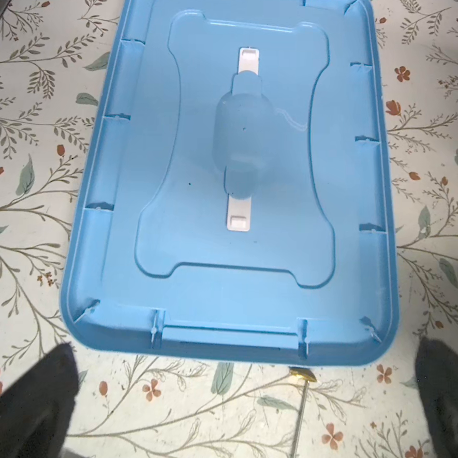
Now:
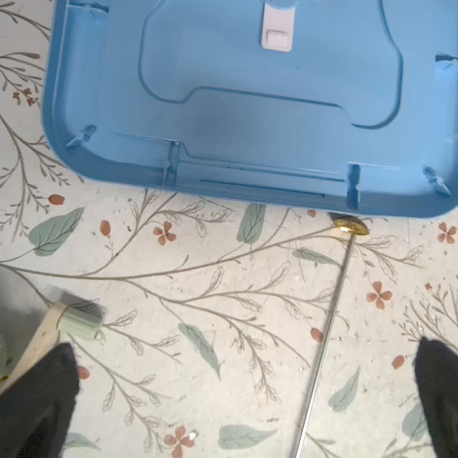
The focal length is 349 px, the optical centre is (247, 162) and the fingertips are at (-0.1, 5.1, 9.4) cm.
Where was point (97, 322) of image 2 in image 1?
out of view
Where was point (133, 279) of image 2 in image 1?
[125, 434]
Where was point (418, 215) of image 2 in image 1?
[356, 362]
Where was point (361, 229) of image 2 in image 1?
[311, 377]
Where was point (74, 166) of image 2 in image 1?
[81, 335]
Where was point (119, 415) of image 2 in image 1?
out of view
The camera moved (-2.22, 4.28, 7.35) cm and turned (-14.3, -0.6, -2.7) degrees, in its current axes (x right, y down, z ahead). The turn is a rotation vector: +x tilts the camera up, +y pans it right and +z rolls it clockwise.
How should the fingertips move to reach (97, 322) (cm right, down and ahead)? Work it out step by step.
In image 1: out of view, so can't triangulate
Estimated depth: about 18.2 cm
Right of the camera: about -7.9 cm
Down from the camera: about 7.8 cm
From the fingertips = (right, down, depth) - fingertips = (-7.9, 7.8, 18.2) - (-0.1, 5.1, 9.4) = (-7.8, 2.7, 8.8) cm
Is that point where the fingertips would close? no
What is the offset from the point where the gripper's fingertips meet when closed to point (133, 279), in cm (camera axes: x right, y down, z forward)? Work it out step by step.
In image 1: (125, 434)
Lens distortion: small, but non-square pixels can throw off triangulation
Estimated depth: about 19.3 cm
Right of the camera: about -6.3 cm
Down from the camera: about 6.0 cm
From the fingertips = (right, down, depth) - fingertips = (-6.3, 6.0, 19.3) - (-0.1, 5.1, 9.4) = (-6.2, 0.9, 9.9) cm
Is that point where the fingertips would close? no
